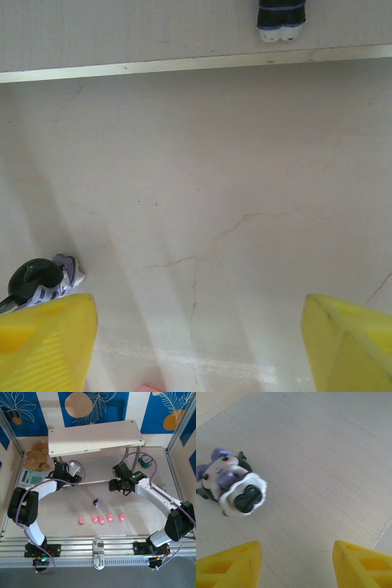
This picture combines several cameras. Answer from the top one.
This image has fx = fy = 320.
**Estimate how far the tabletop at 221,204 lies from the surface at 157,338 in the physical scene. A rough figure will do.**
~113 millimeters

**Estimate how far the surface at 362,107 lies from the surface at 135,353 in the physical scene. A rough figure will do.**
~246 millimeters

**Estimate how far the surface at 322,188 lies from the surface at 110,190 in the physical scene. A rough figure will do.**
~157 millimeters

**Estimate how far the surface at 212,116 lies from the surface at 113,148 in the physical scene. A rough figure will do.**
~80 millimeters

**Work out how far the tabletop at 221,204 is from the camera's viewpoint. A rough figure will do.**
~236 millimeters

